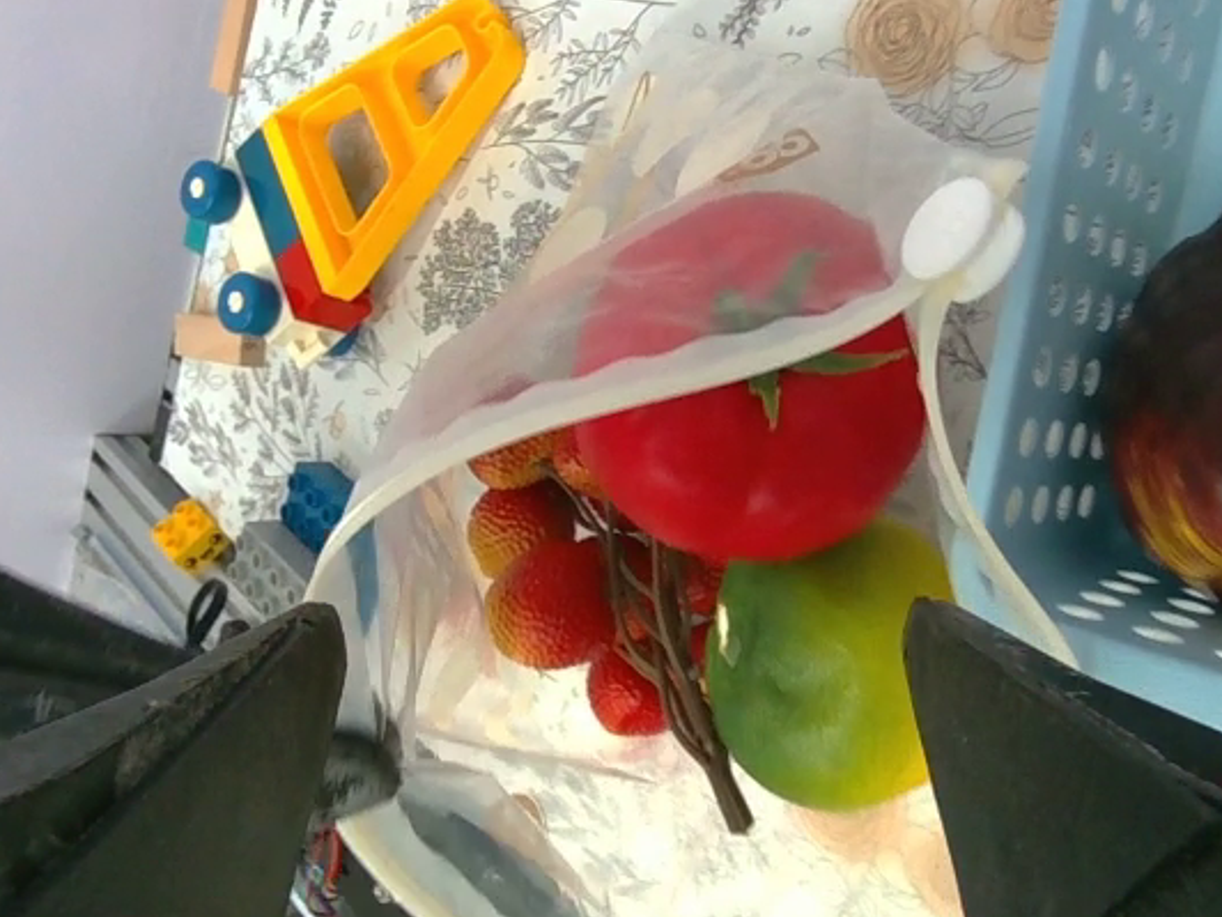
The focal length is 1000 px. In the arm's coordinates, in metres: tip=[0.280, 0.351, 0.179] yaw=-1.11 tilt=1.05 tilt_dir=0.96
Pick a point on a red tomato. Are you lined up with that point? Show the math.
Red tomato: at (749, 479)
Where the gripper would land if lowered straight down: (920, 577)
Gap right in the picture ≈ -0.011 m
Gap up in the picture ≈ 0.022 m
Picture right, in the arm's axes = (cos(yaw), sin(yaw)) = (cos(-1.11), sin(-1.11)) = (0.445, -0.896)
Picture up, in the arm's axes = (-sin(yaw), cos(yaw)) = (0.896, 0.445)
Move = gap right × picture right + gap up × picture up = -0.011 × (0.445, -0.896) + 0.022 × (0.896, 0.445) = (0.015, 0.020) m
Target = tip + move = (0.280, 0.351) + (0.015, 0.020) = (0.295, 0.371) m
Distance to move = √(0.015² + 0.020²) = 0.025 m
Lined up (within 0.02 m)? 0.025 ≥ 0.02, so no
